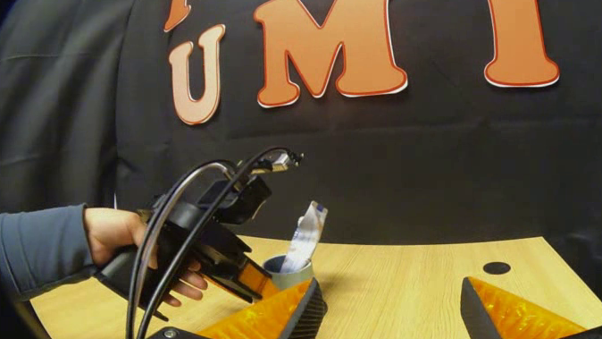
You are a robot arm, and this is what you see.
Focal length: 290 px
Question: Of point <362, 317> and point <254, 85>, which one is farther from the camera?
Answer: Point <254, 85>

Question: Give an estimate of the distance between point <362, 317> and point <254, 85>.
Answer: 23.5 inches

Question: Find the distance between point <405, 283> and point <287, 181>.
Answer: 15.1 inches

Question: please estimate depth for point <557, 95>
Answer: 13.2 inches

Question: Which is more close to camera, point <376, 246> or point <405, 283>?
Answer: Point <405, 283>

Question: Which one is closer to the lens, point <497, 15> or point <287, 181>, in this image?
Answer: Point <497, 15>

